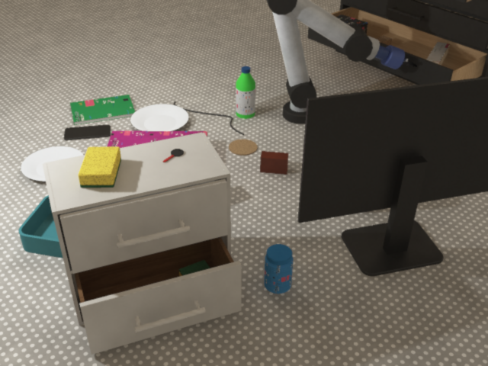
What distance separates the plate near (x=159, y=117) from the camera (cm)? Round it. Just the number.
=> 201
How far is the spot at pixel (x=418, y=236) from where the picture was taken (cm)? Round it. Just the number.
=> 151
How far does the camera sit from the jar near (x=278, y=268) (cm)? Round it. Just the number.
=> 131
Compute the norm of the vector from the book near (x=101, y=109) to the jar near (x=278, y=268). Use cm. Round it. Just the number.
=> 103
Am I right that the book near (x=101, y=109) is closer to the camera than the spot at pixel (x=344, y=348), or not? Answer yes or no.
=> No
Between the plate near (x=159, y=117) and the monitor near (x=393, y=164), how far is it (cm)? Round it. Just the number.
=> 95
